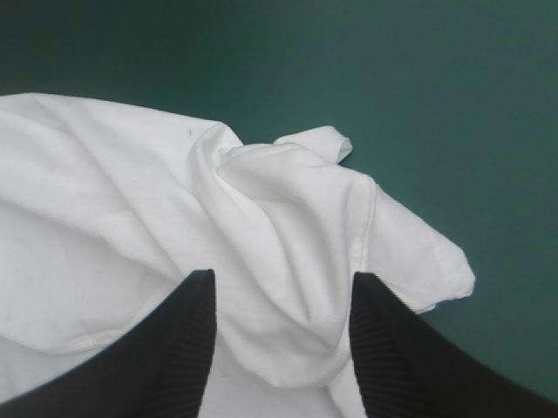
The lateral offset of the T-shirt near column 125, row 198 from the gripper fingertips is 10 cm to the left.
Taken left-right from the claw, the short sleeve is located 9 cm to the right.
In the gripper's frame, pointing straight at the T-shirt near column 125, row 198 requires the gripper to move down.
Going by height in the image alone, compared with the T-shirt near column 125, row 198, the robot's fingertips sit lower.
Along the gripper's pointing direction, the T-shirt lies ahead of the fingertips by 15 cm.
